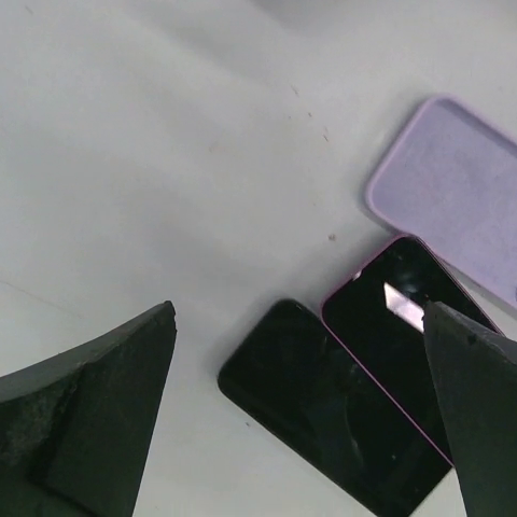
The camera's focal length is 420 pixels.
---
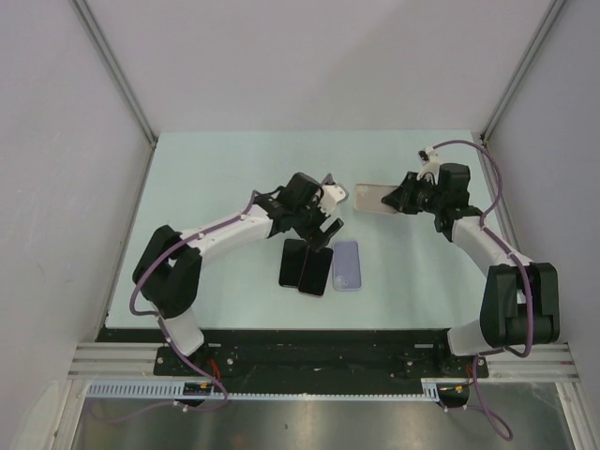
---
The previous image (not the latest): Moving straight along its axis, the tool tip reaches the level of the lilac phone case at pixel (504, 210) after 91 mm.
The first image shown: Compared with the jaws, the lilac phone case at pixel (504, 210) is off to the right.
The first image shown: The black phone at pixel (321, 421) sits 126 mm from the gripper's fingertips.
